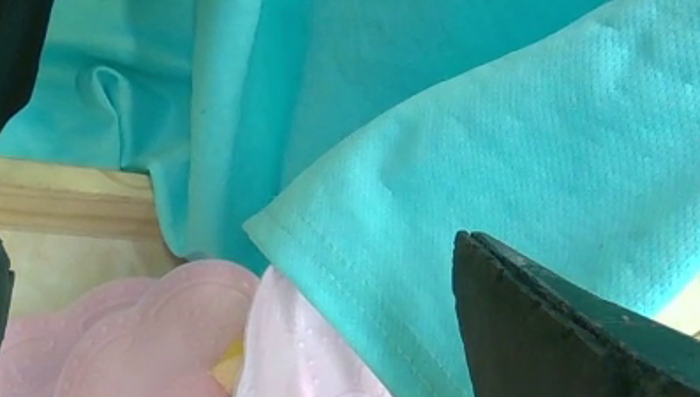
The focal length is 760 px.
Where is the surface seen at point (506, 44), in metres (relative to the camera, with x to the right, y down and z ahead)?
(0.052, -0.052, 0.266)

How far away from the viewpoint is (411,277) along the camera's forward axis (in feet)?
0.695

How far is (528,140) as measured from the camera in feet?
0.649

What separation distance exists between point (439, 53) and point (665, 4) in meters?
0.114

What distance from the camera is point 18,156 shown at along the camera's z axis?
42.0 centimetres

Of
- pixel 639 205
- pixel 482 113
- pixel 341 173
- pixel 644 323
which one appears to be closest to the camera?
pixel 644 323

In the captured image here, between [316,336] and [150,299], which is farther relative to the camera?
[150,299]

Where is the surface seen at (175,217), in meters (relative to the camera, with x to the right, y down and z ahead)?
(-0.098, 0.011, 0.419)

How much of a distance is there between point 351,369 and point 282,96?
17.7 cm

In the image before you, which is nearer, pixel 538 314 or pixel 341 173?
pixel 538 314

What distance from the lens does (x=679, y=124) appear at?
0.589ft

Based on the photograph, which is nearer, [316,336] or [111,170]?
[316,336]

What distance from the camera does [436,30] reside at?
0.284 metres

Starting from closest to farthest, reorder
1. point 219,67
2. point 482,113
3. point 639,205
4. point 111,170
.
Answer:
point 639,205
point 482,113
point 219,67
point 111,170

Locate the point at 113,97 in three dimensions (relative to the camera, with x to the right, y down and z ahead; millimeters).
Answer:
(-146, -62, 452)

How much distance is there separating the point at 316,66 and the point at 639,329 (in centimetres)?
26.0

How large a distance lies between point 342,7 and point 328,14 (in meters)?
0.011

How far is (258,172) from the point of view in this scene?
40.5 cm

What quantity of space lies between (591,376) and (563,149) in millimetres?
103

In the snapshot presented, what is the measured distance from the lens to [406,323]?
0.209 m

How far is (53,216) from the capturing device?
407 mm

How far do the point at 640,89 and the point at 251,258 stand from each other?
27.9 cm

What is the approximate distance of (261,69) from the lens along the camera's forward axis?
1.242 ft
